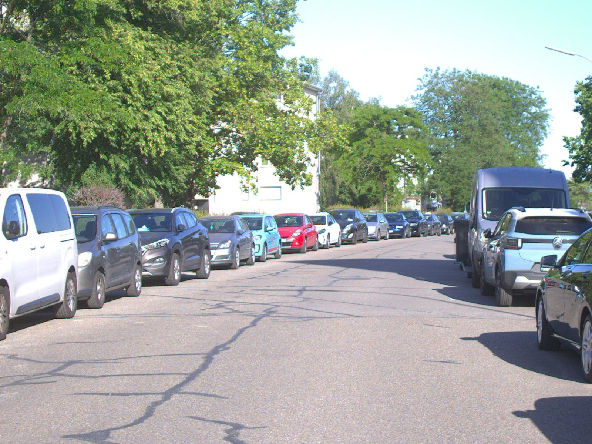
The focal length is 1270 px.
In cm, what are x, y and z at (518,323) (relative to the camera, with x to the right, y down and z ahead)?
(301, 136, 1711)

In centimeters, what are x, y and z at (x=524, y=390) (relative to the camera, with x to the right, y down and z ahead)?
(196, 143, 1082)

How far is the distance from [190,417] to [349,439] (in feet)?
4.51

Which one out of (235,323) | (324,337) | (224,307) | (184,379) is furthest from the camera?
(224,307)

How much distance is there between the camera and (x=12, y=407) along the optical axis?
32.0 feet

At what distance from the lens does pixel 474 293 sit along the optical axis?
22.7 m

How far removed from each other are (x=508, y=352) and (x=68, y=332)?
226 inches

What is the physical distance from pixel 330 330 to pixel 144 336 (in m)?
2.32

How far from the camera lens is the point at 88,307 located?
2029cm

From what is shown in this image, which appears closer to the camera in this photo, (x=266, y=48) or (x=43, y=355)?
(x=43, y=355)

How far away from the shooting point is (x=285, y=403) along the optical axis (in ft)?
32.5

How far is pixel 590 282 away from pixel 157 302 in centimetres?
1131

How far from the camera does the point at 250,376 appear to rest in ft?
37.8

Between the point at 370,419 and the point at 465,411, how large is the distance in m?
0.79

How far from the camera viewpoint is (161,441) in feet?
27.2

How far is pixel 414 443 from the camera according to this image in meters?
8.25

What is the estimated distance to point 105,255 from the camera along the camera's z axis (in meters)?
20.2

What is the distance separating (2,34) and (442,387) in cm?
2839

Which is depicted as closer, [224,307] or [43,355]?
[43,355]

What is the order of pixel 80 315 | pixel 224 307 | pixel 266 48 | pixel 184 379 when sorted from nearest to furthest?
pixel 184 379 → pixel 80 315 → pixel 224 307 → pixel 266 48

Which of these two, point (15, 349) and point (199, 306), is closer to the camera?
point (15, 349)

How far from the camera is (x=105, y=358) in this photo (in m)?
13.0

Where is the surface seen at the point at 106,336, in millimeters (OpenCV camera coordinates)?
(-2273, 1369, 15252)
